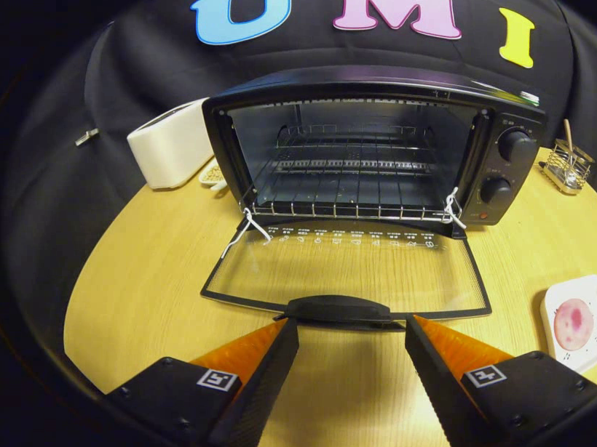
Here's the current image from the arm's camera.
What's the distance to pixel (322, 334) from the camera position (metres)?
0.207 metres.

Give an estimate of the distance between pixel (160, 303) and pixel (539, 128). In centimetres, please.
48.8 centimetres.

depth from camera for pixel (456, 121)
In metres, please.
0.197 metres.

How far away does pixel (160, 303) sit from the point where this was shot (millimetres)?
265 millimetres.

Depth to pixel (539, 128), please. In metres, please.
0.115 metres.

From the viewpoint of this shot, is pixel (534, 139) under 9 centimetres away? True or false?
False.

